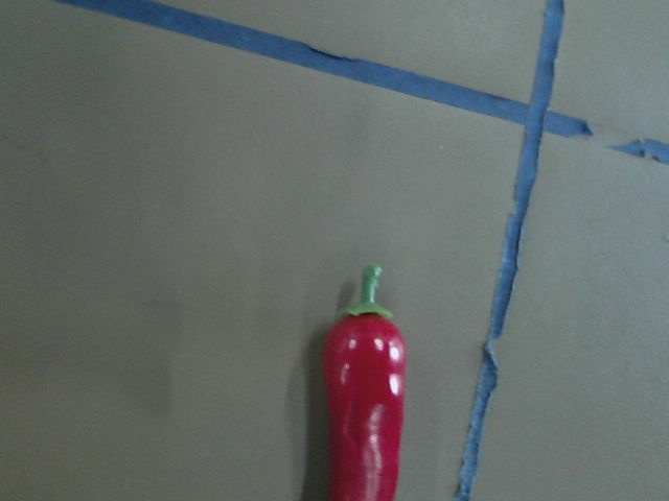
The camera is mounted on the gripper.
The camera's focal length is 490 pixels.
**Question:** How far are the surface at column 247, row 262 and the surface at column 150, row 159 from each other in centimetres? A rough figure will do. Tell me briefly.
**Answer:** That's roughly 6 centimeters.

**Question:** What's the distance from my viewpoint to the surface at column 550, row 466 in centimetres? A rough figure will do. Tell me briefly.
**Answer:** Estimated at 22 centimeters.

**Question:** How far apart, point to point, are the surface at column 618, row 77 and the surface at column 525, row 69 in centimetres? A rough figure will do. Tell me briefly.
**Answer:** ~5 centimeters

